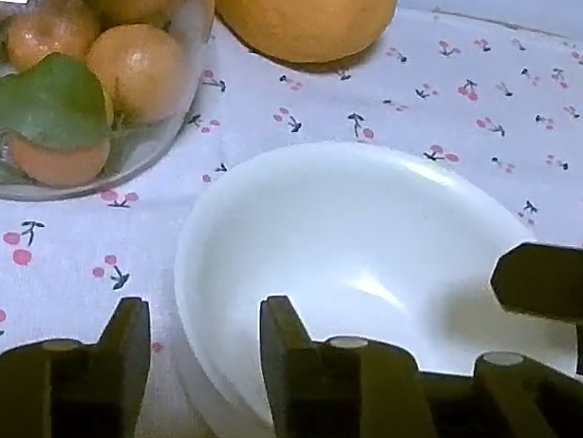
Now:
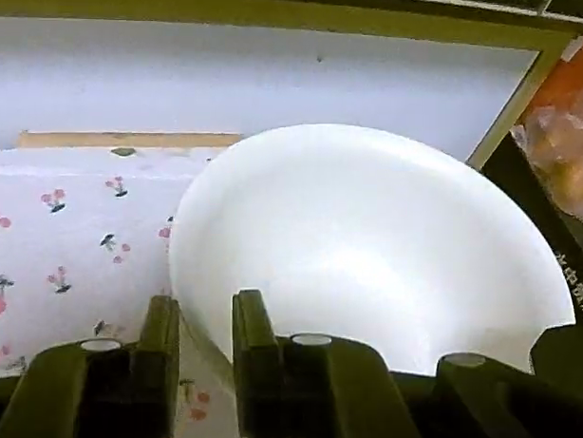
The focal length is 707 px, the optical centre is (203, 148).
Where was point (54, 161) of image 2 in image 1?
[472, 24]
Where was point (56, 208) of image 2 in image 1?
[485, 49]
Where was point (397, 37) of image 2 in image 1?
out of view
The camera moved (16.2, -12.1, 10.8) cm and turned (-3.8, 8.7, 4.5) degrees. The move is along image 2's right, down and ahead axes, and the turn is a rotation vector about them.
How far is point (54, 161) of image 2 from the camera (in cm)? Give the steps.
Same point in image 1: (472, 24)
Lens distortion: too large to triangulate
Depth by eye ~ 31.4 cm
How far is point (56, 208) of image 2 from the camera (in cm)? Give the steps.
Same point in image 1: (485, 49)
Lens distortion: too large to triangulate
Depth by eye ~ 29.6 cm
